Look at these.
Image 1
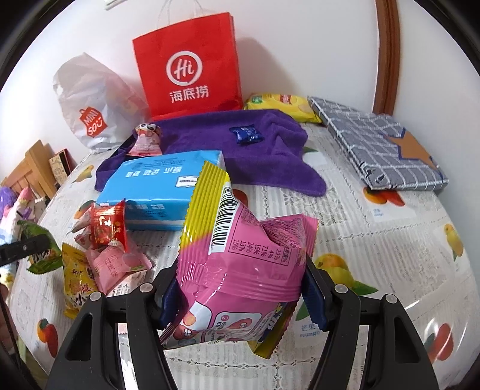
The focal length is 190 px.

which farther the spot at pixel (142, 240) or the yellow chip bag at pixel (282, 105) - the yellow chip bag at pixel (282, 105)
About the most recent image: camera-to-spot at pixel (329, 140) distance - 327 mm
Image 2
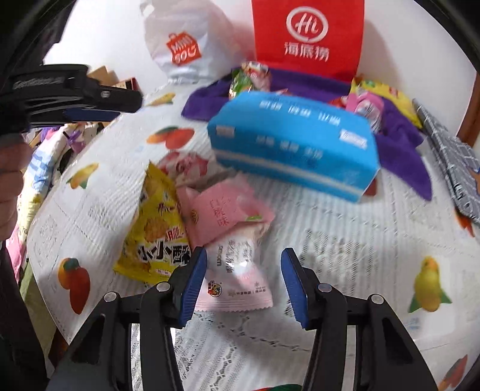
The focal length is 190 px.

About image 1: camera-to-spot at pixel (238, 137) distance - 315 mm
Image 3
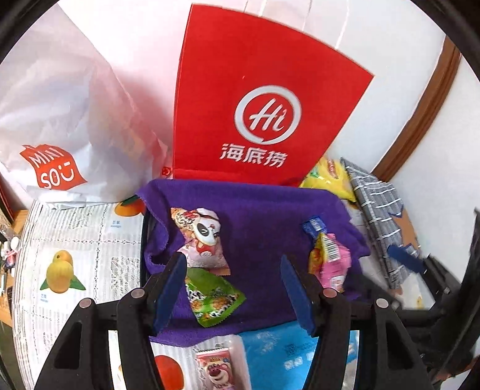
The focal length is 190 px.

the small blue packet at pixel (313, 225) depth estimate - 310 mm
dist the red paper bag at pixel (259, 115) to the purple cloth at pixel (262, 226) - 168 mm
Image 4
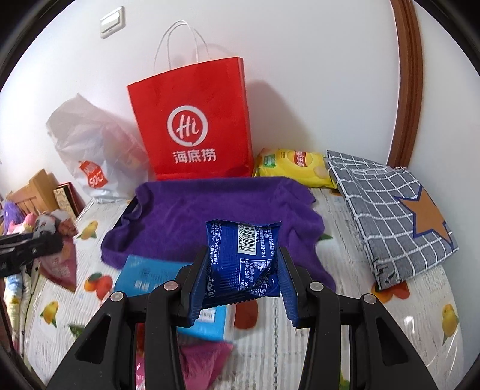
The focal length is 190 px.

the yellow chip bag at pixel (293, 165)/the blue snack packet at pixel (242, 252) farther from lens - the yellow chip bag
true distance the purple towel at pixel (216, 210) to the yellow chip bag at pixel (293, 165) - 190 mm
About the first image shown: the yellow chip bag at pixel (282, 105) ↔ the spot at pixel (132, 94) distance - 392 mm
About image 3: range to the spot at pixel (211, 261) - 211 mm
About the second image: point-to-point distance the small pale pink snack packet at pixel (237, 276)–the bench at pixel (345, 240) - 97 mm
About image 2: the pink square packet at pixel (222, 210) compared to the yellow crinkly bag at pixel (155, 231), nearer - the yellow crinkly bag
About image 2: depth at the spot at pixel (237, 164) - 185 mm
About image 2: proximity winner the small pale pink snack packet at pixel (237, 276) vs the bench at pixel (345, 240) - the small pale pink snack packet
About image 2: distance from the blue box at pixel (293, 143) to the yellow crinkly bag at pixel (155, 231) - 120 mm
